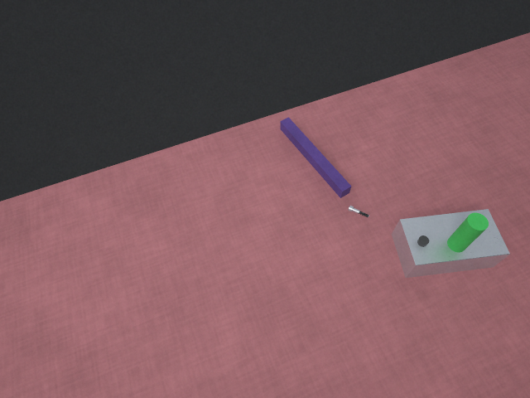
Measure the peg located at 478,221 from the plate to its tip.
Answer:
5.3 centimeters
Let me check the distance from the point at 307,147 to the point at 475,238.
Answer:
23.9 centimeters
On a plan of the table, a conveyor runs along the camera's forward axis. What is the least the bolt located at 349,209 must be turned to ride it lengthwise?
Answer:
58 degrees
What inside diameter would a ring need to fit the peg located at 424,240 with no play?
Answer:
1.1 centimeters
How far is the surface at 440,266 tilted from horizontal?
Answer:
90 degrees
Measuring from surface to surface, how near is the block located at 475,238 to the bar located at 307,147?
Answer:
7.6 centimeters
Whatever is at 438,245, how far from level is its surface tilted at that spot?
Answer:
0 degrees
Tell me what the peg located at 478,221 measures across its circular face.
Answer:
2.0 centimeters
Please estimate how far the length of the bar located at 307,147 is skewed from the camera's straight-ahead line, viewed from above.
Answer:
29 degrees
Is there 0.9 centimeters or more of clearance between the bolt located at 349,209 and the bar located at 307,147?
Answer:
yes
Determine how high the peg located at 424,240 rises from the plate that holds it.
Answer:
0.6 centimeters
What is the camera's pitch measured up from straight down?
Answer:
31 degrees
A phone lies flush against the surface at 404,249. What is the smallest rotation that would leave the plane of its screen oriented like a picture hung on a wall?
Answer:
0 degrees
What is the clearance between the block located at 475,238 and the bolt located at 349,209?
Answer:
3.4 centimeters
